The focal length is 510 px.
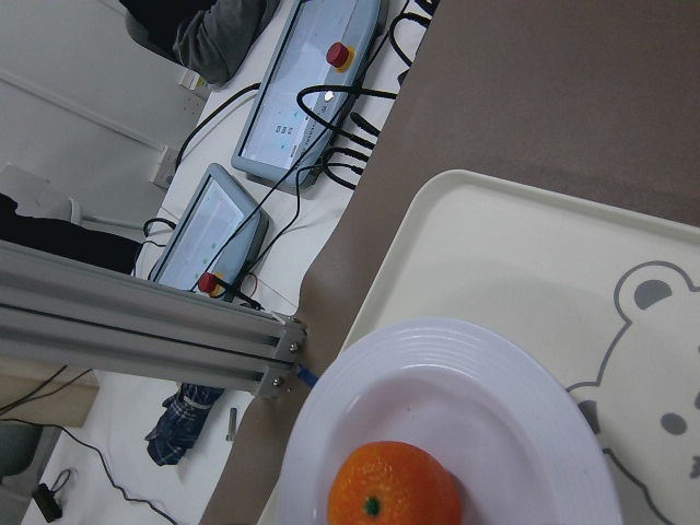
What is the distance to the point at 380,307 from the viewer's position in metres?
0.378

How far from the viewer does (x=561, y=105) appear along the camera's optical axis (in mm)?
323

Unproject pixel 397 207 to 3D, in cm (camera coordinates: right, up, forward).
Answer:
(3.7, 4.3, 40.0)

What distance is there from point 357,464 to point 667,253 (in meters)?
0.186

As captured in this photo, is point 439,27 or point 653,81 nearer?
point 653,81

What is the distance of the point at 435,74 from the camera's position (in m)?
0.414

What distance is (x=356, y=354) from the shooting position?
0.301 m

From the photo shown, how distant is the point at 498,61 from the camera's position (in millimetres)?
371

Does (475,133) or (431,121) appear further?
(431,121)

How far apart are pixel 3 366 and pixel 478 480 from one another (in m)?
0.960

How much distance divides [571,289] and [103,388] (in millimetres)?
950

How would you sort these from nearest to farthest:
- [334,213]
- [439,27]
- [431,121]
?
[431,121], [439,27], [334,213]

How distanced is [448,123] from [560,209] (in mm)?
125

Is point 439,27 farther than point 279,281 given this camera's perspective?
No

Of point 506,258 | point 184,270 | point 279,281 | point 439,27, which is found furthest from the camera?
point 184,270

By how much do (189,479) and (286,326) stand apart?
0.392m

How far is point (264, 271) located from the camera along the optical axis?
0.699 meters

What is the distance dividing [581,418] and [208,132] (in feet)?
2.941

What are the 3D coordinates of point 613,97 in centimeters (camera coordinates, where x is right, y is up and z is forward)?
(15.5, 9.7, 30.0)

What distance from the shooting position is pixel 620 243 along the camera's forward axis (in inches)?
10.65

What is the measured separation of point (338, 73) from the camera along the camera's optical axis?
64.7 cm

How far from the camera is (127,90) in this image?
2.023 meters

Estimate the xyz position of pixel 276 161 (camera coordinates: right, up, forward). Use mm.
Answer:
(-105, 139, 705)
